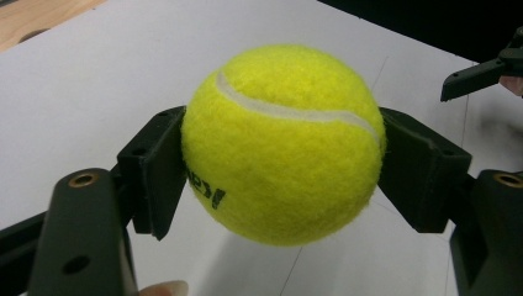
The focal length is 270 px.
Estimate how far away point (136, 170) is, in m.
0.074
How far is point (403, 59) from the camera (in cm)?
31.0
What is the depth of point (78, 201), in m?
0.064
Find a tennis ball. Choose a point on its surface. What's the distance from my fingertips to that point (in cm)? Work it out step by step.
Where the fingertips would meet: at (285, 152), depth ≈ 11.2 cm
Tennis ball: at (284, 131), depth ≈ 7.2 cm
Ahead = object depth - fingertip depth = 7.2 - 11.2 = -4.0 cm
Right of the fingertips ≈ -0.4 cm
Down from the fingertips ≈ -0.6 cm
Total distance = sqrt(ahead^2 + right^2 + down^2) = sqrt((-4.0)^2 + (-0.4)^2 + (-0.6)^2) = 4.1 cm
